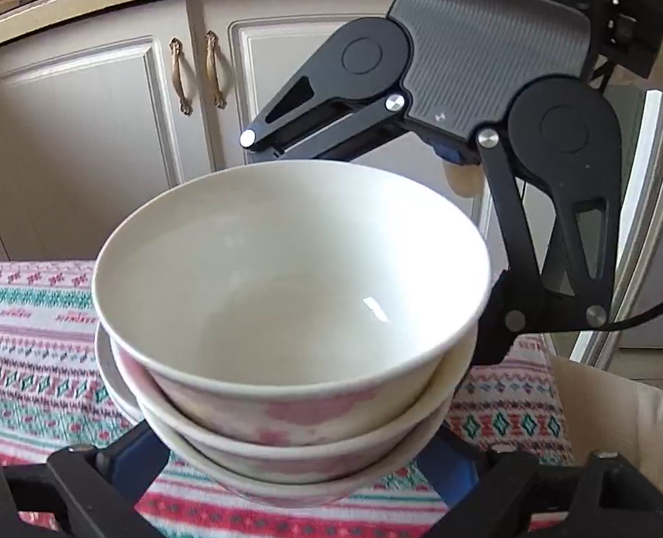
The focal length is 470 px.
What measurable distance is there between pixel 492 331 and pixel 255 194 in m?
0.09

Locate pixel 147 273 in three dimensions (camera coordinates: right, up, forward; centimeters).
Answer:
(-5.6, -0.1, 13.6)

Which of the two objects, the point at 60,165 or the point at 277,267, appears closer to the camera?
the point at 277,267

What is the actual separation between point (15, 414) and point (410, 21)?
32.9 centimetres

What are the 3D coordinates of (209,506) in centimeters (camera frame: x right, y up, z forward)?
(-6.1, -12.1, 21.1)

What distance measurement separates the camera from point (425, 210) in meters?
0.15

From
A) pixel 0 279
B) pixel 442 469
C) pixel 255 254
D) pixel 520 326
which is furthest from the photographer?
pixel 0 279

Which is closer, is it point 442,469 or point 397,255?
point 442,469

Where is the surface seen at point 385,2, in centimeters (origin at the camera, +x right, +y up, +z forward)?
(9.3, 42.7, 65.3)

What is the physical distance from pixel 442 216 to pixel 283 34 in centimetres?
67.9

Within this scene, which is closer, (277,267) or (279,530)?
(277,267)

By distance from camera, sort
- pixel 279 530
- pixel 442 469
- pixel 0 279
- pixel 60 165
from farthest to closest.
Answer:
pixel 60 165 > pixel 0 279 > pixel 279 530 > pixel 442 469

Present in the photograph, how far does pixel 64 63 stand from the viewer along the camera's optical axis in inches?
28.53

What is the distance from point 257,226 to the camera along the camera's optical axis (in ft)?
0.54

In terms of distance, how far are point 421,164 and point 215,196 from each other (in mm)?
712

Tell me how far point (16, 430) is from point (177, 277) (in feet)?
0.70

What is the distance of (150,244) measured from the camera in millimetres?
139

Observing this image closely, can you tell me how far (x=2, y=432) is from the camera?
0.24 m

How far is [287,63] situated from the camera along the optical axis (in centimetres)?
72.9

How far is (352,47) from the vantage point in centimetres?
17.9

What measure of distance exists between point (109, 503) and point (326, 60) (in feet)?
0.58

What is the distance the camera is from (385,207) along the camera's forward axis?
0.16 m

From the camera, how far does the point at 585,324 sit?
0.14 metres
